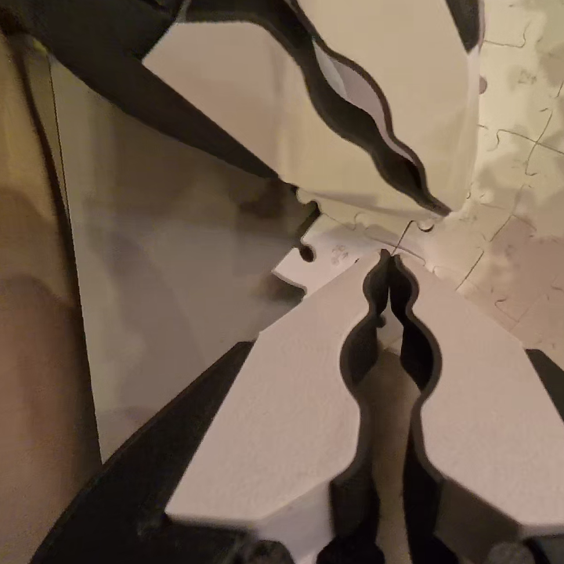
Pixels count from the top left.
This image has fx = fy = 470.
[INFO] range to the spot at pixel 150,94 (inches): 5
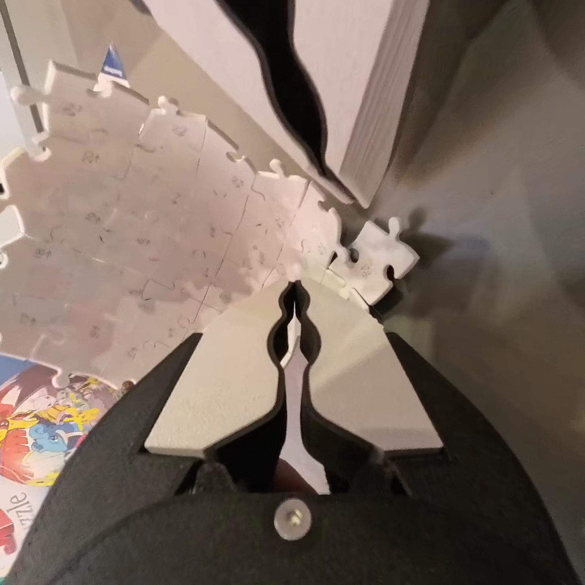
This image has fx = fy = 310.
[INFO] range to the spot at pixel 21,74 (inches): 17
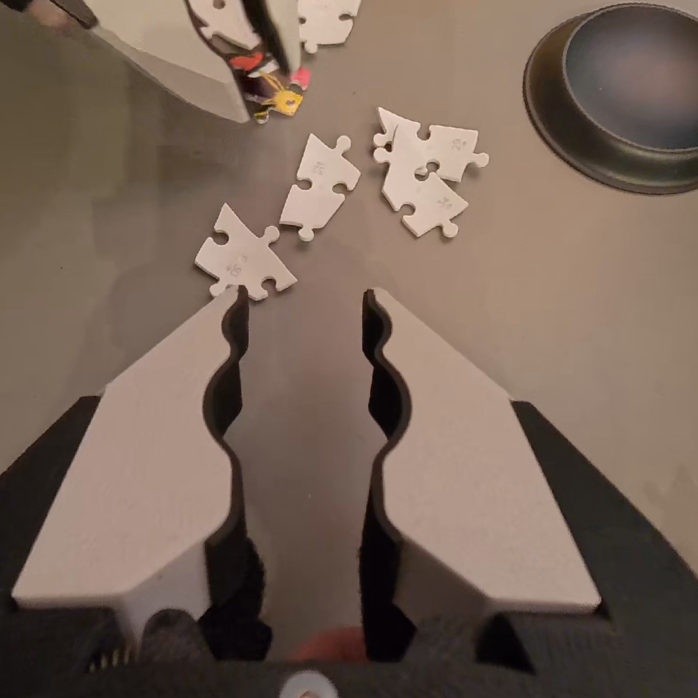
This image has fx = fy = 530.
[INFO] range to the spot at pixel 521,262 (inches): 8
